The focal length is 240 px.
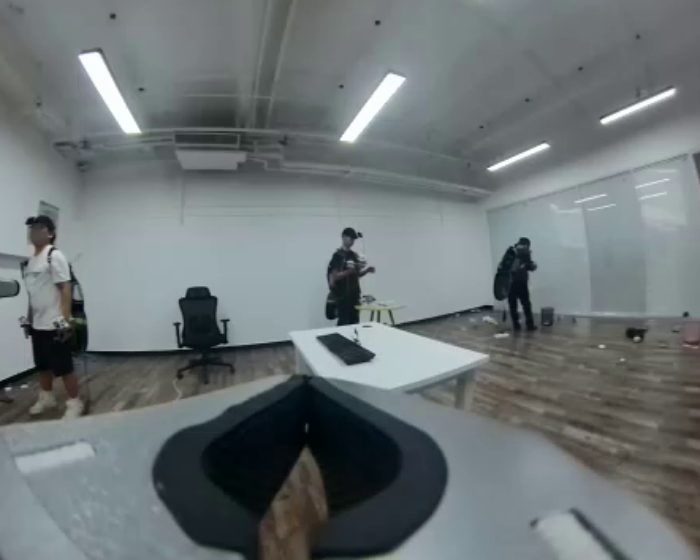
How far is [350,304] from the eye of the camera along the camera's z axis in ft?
9.380

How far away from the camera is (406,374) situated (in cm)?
78.4

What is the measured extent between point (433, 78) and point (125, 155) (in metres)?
4.730

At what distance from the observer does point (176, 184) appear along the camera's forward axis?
9.350 feet

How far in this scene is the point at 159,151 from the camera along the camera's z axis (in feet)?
8.814

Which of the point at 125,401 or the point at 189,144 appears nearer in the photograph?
the point at 125,401

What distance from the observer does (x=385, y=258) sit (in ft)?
14.343

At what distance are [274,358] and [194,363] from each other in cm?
103.8

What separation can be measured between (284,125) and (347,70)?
1439 mm

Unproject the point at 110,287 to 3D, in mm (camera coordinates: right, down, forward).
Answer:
(-3400, 155, 2432)

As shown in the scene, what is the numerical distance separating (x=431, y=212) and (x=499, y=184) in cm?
187.9

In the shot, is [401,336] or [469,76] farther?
[469,76]

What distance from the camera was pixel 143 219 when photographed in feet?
8.682

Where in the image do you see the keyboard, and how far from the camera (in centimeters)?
(344, 350), 103.4 centimeters

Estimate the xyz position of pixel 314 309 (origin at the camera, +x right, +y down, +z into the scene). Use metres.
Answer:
(-0.559, 0.472, 3.783)

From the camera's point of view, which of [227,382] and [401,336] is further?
[227,382]

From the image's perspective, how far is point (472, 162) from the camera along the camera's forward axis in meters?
4.008

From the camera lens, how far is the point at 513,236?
190.59 inches
